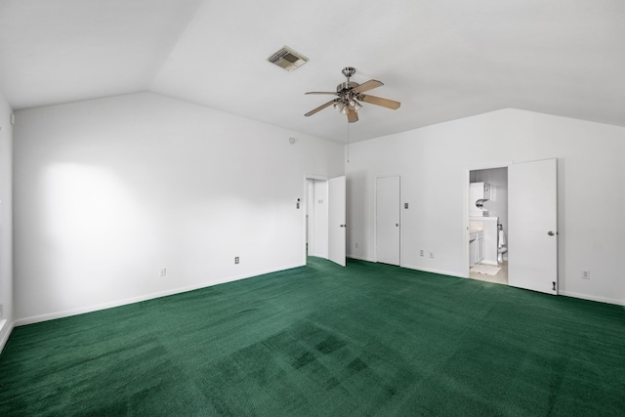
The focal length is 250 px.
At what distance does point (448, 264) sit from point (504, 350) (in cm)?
268

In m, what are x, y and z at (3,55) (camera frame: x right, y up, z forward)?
(-2.31, 1.15, 1.85)

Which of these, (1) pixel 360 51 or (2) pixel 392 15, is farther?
(1) pixel 360 51

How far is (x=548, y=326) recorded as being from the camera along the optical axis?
2803mm

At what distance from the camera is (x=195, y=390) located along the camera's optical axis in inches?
72.8

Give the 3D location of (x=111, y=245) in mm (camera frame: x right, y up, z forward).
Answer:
(-2716, -502, 3357)

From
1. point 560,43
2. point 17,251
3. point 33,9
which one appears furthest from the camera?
point 17,251

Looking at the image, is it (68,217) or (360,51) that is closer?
(360,51)

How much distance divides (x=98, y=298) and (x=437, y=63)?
5108 millimetres

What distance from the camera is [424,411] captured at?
164 centimetres

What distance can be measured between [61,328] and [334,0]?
4303 millimetres

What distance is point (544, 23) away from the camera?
6.25ft

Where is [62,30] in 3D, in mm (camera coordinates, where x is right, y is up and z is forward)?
(-1788, 1273, 1777)

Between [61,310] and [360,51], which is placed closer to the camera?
[360,51]

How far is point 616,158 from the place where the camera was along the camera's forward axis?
11.2ft

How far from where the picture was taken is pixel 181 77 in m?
3.25

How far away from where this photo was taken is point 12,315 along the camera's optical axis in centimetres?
278

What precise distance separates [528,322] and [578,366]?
33.1 inches

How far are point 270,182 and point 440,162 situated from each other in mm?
3477

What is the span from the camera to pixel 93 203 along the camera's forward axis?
3.23 metres

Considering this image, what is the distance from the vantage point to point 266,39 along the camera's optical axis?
7.97ft

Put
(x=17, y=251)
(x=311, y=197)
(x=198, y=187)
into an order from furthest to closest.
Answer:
(x=311, y=197)
(x=198, y=187)
(x=17, y=251)

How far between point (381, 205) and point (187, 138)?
4292 millimetres
